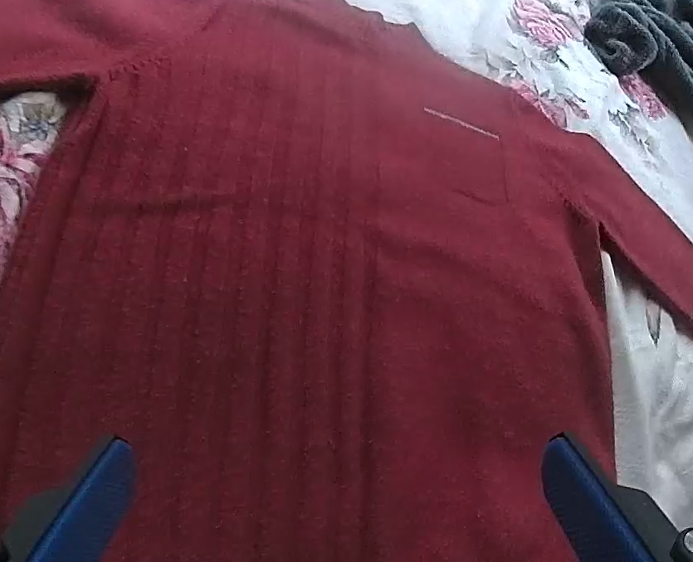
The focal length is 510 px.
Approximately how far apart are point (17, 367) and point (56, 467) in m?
0.057

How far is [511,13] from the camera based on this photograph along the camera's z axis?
2.191ft

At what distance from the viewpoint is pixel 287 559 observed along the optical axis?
0.256m

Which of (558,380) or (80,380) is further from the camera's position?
(558,380)

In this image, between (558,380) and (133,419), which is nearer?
(133,419)

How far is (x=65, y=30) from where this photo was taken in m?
0.328

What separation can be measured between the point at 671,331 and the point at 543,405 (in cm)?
24.9

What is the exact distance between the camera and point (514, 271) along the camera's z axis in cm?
41.4

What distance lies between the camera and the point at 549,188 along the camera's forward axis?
1.585ft

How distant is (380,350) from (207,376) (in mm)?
116

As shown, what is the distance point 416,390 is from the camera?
335mm

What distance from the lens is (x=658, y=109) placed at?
733 millimetres

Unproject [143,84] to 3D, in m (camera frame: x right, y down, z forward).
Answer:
(-0.151, -0.148, 0.340)

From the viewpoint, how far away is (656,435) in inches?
16.83

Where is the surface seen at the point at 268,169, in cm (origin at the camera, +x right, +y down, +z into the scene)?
(-5.6, -8.0, 35.8)

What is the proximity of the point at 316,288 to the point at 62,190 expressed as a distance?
0.177 m

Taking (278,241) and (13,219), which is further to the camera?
(278,241)

